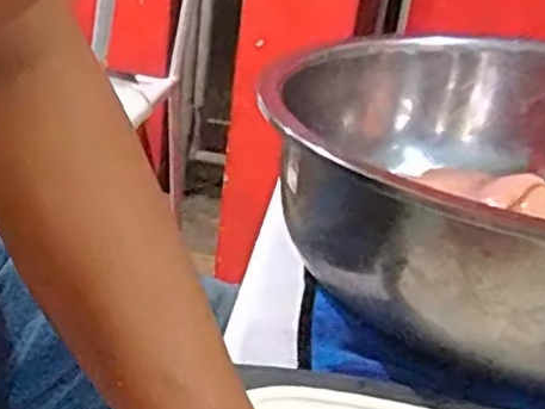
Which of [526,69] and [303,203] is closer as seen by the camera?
[303,203]

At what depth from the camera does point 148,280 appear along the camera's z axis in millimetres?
296

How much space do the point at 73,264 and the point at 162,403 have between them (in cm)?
6.8

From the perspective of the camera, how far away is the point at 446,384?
0.437 meters

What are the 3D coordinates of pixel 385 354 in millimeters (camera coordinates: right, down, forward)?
(62, 88, 454)

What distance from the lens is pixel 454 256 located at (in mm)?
388

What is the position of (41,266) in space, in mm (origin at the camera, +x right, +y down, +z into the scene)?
(-100, 27, 307)

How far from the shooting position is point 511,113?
667 millimetres

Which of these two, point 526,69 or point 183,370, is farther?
point 526,69

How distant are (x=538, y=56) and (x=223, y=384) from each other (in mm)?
465

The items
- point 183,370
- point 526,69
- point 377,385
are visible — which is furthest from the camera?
point 526,69

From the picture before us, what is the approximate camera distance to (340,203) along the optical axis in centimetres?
45.1

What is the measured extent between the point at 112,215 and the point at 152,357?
0.062 metres

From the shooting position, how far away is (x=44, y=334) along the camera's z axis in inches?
17.37

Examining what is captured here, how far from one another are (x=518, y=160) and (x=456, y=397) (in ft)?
0.833

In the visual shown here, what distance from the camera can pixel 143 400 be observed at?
11.14 inches

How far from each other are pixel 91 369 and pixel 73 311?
1.00 inches

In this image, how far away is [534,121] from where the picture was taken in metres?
0.662

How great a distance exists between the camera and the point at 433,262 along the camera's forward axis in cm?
39.7

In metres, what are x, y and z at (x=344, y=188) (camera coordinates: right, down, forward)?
(0.037, -0.008, 0.447)

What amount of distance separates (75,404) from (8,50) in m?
0.242

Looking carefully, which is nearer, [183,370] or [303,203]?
[183,370]

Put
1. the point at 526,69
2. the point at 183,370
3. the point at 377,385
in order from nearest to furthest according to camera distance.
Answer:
1. the point at 183,370
2. the point at 377,385
3. the point at 526,69
